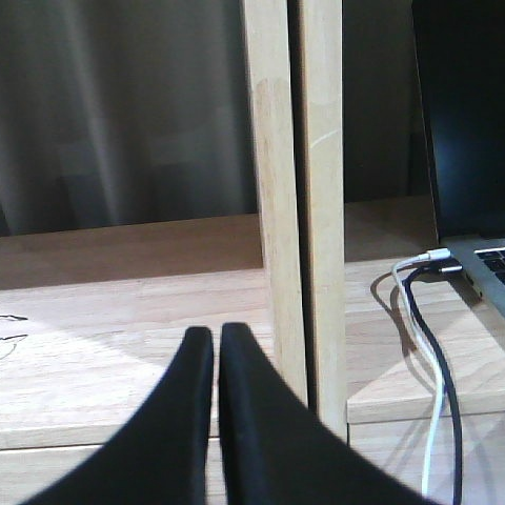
Input: How far is the laptop from the end effector fingertips, in centimetres? Number only.
Output: 44.8
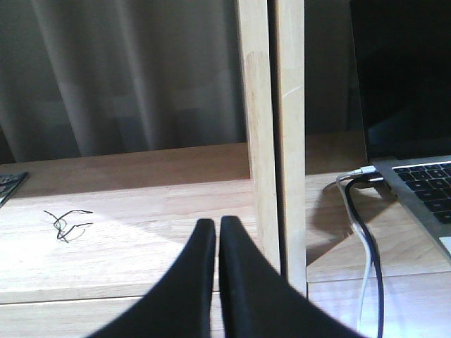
Input: How far is the laptop from the end effector fingertips, in centimetres? Number only.
Output: 44.6
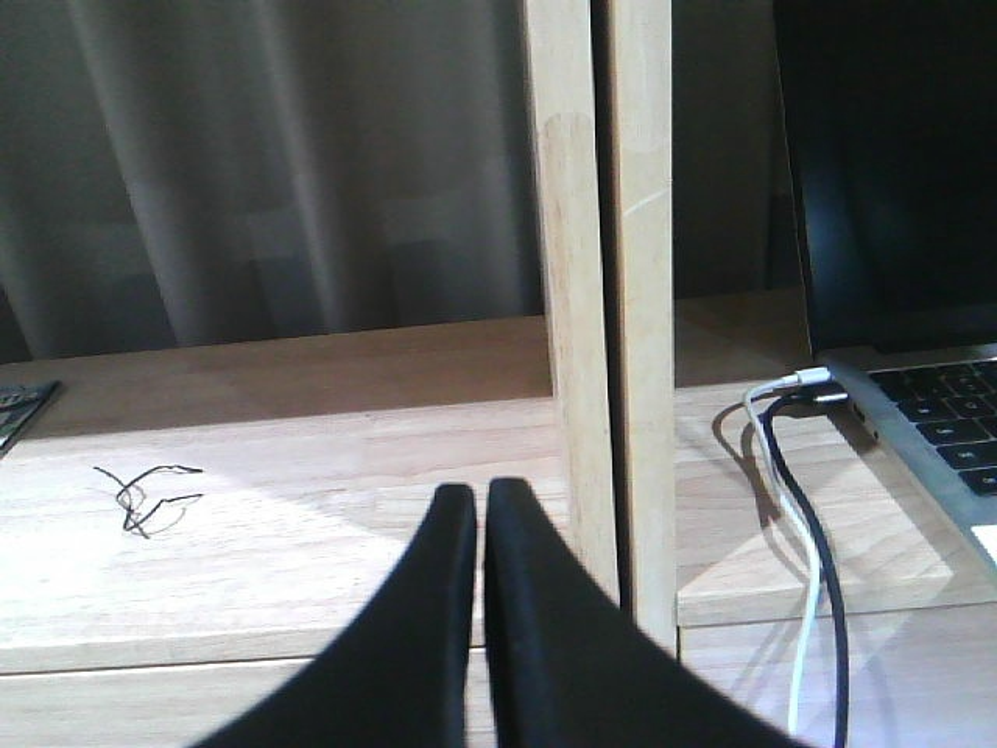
Input: How far is the laptop from the end effector fingertips, in centimetres? Number only.
Output: 44.6
